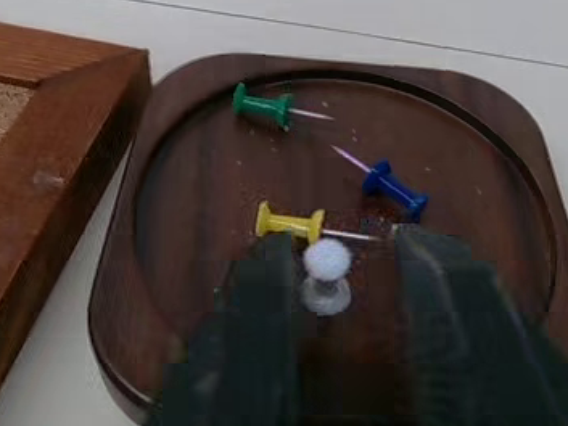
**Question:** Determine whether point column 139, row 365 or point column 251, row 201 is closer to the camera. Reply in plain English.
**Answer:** Of point column 139, row 365 and point column 251, row 201, the lower depth value goes to point column 139, row 365.

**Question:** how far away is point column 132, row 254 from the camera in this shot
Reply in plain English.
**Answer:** The z-distance from the camera to point column 132, row 254 is 119mm.

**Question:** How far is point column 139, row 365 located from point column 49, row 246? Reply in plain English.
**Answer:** Going straight from point column 139, row 365 to point column 49, row 246 covers 31mm.

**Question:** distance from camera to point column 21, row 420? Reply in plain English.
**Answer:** The camera depth at point column 21, row 420 is 109mm.

